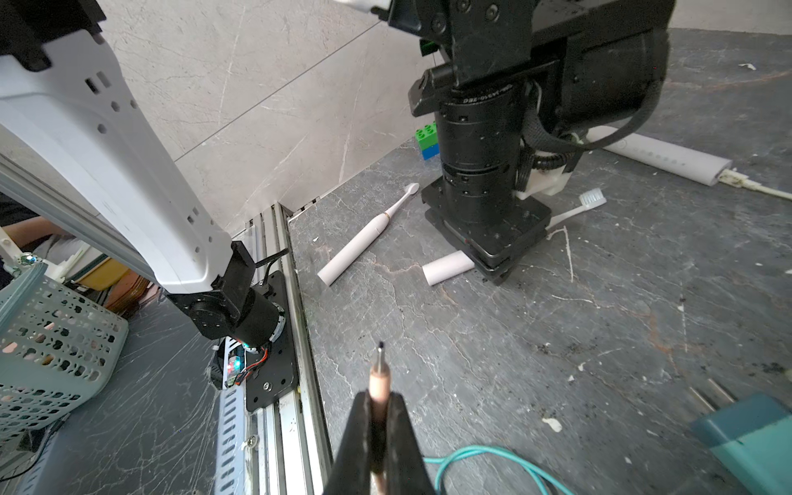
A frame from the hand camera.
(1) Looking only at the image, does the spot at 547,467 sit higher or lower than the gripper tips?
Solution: lower
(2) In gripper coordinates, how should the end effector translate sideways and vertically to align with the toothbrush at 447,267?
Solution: right: 7.5 centimeters; down: 7.6 centimeters
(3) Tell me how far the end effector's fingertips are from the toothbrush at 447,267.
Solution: 24.3 centimeters
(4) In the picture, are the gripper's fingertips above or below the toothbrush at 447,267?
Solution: below
